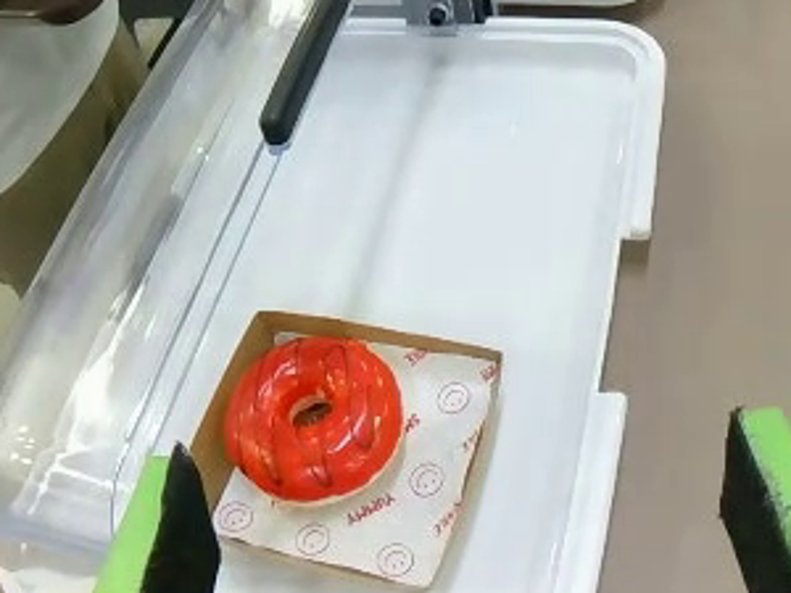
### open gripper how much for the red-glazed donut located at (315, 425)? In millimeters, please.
The real width of the red-glazed donut located at (315, 425) is roughly 91 millimeters.

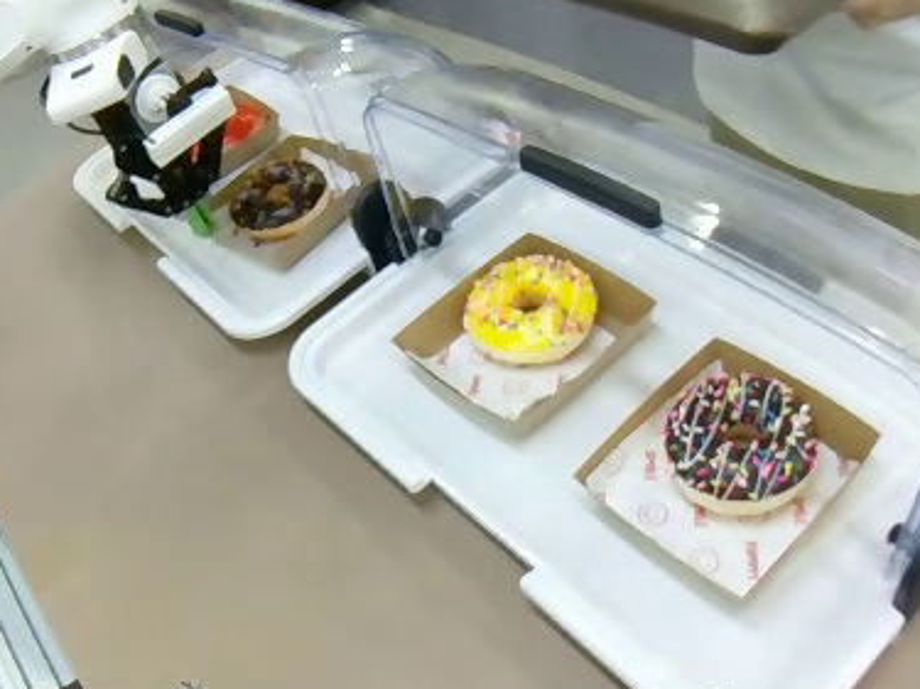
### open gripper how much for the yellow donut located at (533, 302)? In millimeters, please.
The real width of the yellow donut located at (533, 302) is roughly 90 millimeters.

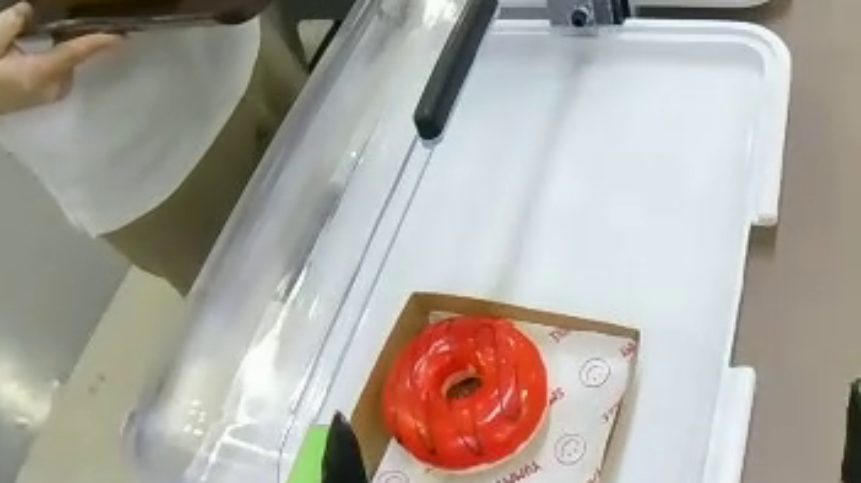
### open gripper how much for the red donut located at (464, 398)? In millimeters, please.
The real width of the red donut located at (464, 398) is roughly 90 millimeters.

